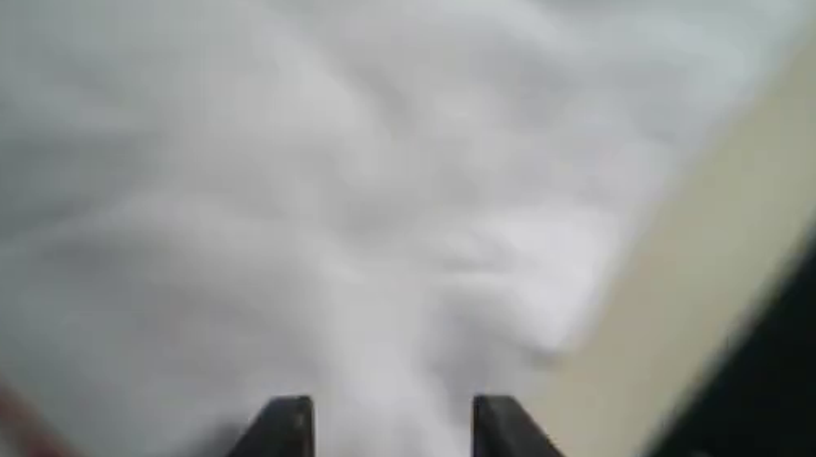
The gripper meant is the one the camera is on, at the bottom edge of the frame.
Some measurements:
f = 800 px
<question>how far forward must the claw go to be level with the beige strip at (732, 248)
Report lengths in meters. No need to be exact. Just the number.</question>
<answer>0.09</answer>
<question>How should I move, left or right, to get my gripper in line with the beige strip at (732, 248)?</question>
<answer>right</answer>
